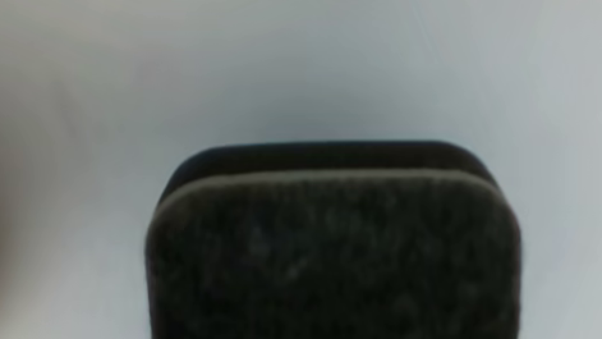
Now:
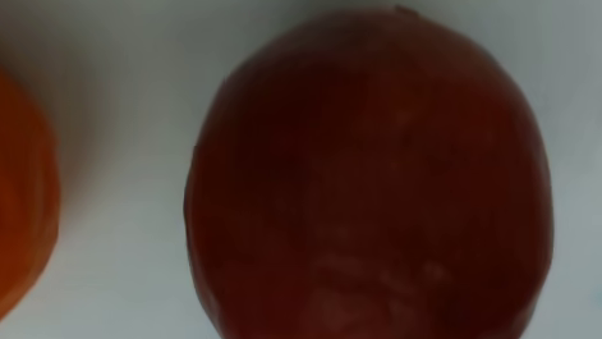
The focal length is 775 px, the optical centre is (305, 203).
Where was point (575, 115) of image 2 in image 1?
[107, 156]
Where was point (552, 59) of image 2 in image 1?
[44, 107]
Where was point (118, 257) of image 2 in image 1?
out of view
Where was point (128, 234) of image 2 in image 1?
out of view
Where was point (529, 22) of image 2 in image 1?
out of view
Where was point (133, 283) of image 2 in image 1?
out of view
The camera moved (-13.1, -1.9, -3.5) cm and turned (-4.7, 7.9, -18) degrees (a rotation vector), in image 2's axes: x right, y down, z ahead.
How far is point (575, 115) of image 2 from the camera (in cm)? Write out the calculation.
In image 1: (107, 156)
Lens distortion: small
Corrected for the turn = (107, 156) rotated by (4.7, -7.9, 18) degrees = (23, 9)
Disparity in x = 23 - 575 = -552 px
Pixels from centre = 23 - 305 = -282 px
Depth = (focal length × move right - pixels from centre × move ahead) / disparity = (775 × (-13.1) - (-282) × (-3.5)) / (-552) = (-10152.5 - 987) / (-552) = -11139.5 / (-552) = 20.2 cm
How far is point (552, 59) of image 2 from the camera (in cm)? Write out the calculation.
In image 1: (44, 107)
Lens distortion: small
Corrected for the turn = (44, 107) rotated by (4.7, -7.9, 18) degrees = (-29, -64)
Disparity in x = -29 - 552 = -581 px
Pixels from centre = -29 - 305 = -334 px
Depth = (focal length × move right - pixels from centre × move ahead) / disparity = (775 × (-13.1) - (-334) × (-3.5)) / (-581) = (-10152.5 - 1169) / (-581) = -11321.5 / (-581) = 19.5 cm
